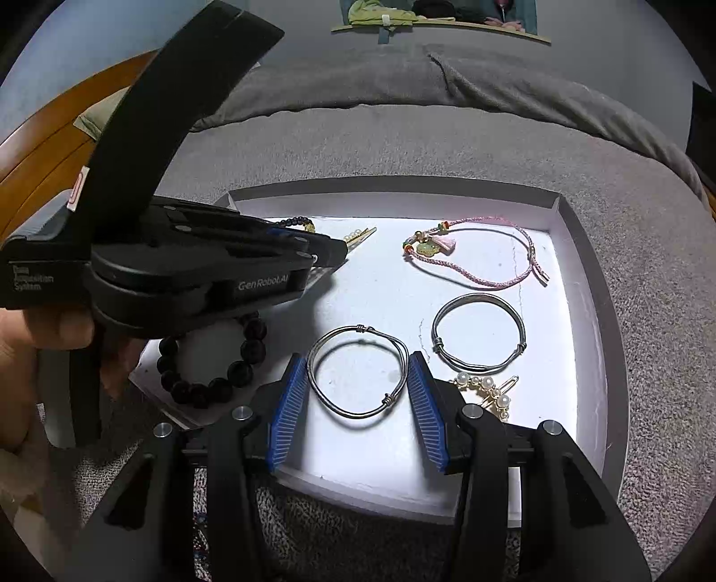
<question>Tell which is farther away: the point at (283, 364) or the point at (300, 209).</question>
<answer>point at (300, 209)</answer>
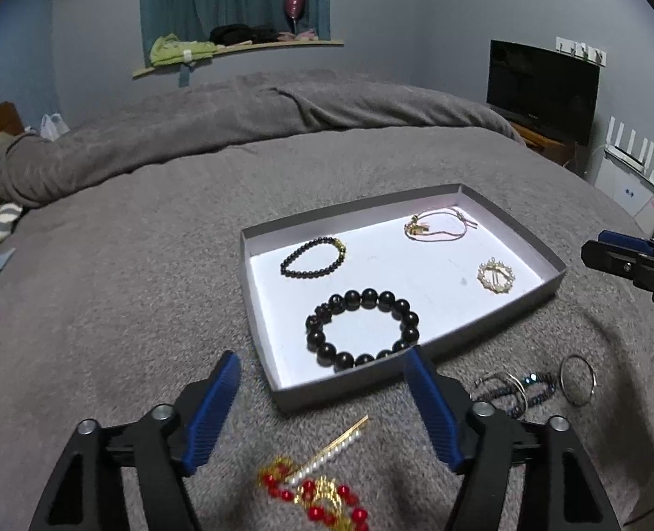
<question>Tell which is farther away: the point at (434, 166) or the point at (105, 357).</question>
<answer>point at (434, 166)</answer>
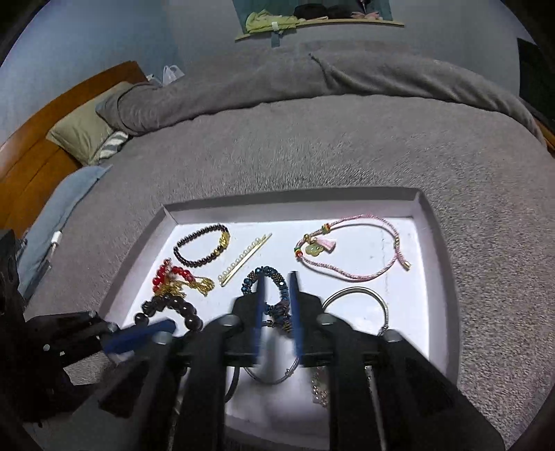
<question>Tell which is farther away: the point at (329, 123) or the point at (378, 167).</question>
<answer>point at (329, 123)</answer>
